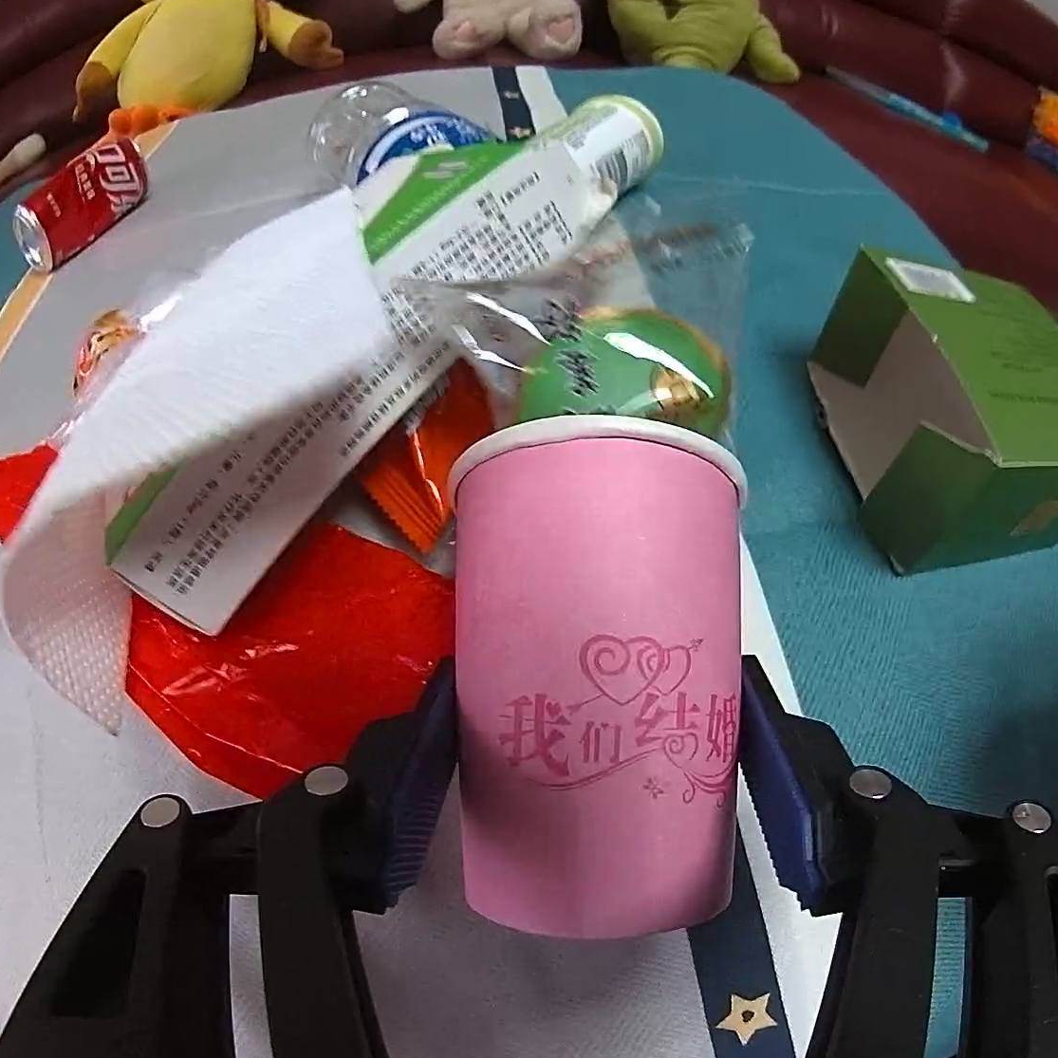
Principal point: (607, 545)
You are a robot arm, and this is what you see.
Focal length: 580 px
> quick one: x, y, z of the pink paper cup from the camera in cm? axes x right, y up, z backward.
(0.1, 0.0, -9.2)
